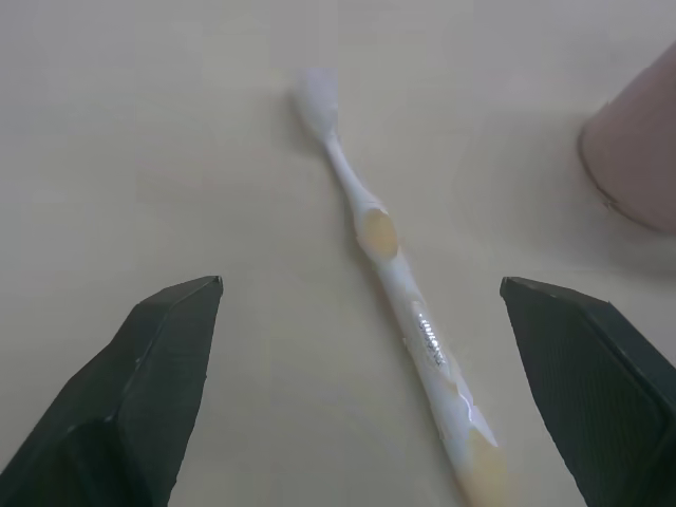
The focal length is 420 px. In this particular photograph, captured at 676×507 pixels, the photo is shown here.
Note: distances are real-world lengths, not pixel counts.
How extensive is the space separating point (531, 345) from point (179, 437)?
0.234ft

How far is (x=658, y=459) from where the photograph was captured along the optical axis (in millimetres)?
57

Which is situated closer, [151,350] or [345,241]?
[151,350]

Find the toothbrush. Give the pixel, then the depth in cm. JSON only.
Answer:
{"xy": [396, 306], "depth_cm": 15.9}

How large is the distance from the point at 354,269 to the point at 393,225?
0.027 metres

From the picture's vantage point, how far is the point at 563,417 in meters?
0.074

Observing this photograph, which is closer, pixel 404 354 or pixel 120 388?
pixel 120 388

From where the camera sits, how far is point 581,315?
0.234 ft

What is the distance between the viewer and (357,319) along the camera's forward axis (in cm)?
15.5

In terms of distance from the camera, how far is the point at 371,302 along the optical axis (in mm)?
159

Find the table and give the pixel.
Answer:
(160, 158)

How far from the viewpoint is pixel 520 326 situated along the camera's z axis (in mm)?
94

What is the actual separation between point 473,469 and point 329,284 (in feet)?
0.262

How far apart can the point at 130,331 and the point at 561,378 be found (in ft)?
0.248

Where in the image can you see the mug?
(639, 148)

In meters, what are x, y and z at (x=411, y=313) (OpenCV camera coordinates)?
(0.028, 0.022, 0.158)

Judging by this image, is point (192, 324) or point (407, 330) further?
point (407, 330)

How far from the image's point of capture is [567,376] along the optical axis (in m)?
0.074

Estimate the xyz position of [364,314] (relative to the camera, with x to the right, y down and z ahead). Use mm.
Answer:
(10, 22, 157)

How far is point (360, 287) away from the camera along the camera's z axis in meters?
0.161
